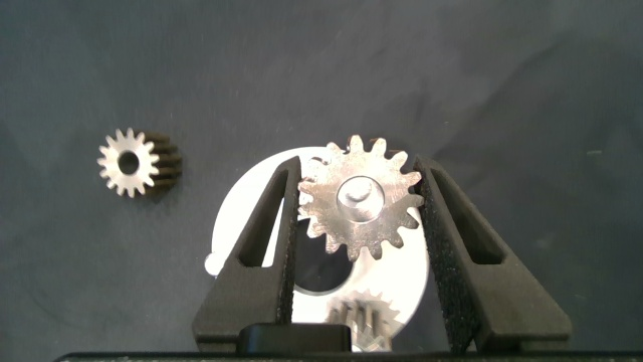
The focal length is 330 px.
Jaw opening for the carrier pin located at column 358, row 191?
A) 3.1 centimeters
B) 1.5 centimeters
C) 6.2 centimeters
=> B
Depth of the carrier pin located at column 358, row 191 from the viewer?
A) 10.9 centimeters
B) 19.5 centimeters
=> A
